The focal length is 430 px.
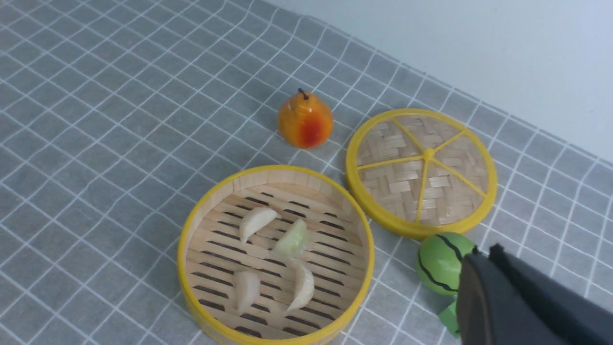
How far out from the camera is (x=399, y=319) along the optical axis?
1.724 feet

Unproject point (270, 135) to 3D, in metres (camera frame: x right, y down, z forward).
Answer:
(-0.066, -0.066, 0.639)

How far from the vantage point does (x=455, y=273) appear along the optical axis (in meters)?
0.494

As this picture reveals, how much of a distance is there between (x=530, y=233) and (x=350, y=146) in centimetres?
27.6

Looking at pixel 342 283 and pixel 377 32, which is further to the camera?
pixel 377 32

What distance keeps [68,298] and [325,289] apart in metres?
0.297

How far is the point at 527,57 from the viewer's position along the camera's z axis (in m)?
0.612

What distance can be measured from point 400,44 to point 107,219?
0.508 m

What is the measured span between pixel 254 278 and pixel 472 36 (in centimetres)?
45.8

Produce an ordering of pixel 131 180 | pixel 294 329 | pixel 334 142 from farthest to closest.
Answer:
1. pixel 334 142
2. pixel 131 180
3. pixel 294 329

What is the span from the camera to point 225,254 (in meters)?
0.519

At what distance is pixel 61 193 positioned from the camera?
56.9 centimetres

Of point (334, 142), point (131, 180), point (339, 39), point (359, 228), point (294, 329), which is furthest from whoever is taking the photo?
point (339, 39)

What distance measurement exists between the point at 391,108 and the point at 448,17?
15.4 cm

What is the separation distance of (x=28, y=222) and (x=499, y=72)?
26.68 inches

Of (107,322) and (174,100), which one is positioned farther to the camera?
(174,100)

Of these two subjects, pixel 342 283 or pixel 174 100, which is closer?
pixel 342 283

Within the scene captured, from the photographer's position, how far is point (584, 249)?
0.598 meters

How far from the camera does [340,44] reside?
0.757 metres

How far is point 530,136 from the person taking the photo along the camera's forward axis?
0.686m

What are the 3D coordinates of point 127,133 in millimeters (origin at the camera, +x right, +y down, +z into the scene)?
(-270, -67, 626)

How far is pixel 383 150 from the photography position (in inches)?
24.77

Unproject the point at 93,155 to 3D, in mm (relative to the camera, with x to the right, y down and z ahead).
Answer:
(-306, -35, 603)
